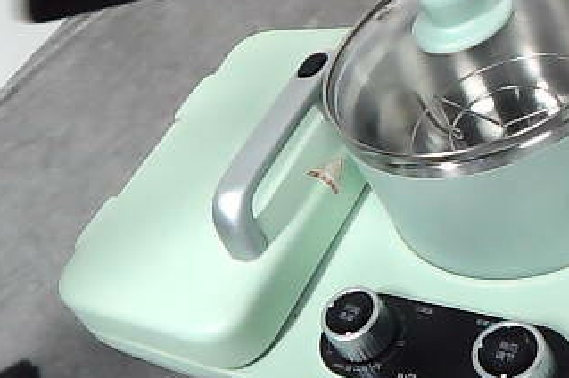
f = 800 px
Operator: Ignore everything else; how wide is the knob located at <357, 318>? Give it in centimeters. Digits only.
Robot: 3.2
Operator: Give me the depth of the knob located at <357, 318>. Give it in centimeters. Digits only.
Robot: 39.5
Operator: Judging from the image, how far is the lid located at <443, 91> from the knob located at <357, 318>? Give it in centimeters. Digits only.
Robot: 12.1
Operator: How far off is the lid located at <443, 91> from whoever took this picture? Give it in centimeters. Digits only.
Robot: 40.5
